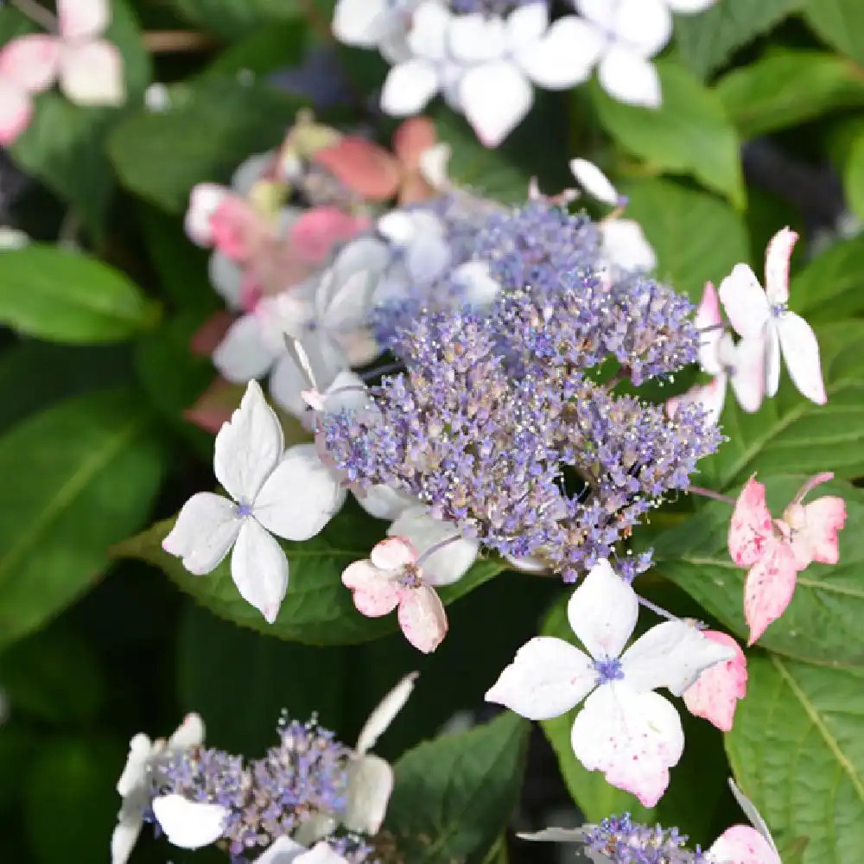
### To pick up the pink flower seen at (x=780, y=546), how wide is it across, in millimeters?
18 mm

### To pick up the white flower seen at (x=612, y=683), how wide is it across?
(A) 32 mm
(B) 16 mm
(A) 32 mm

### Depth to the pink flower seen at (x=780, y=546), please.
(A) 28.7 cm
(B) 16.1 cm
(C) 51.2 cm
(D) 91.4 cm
(A) 28.7 cm

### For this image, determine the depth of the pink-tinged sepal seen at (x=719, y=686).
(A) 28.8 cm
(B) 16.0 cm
(A) 28.8 cm

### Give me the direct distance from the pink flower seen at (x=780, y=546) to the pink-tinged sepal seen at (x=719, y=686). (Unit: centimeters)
2.5 cm

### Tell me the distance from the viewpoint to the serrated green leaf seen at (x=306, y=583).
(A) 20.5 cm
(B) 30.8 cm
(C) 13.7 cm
(B) 30.8 cm

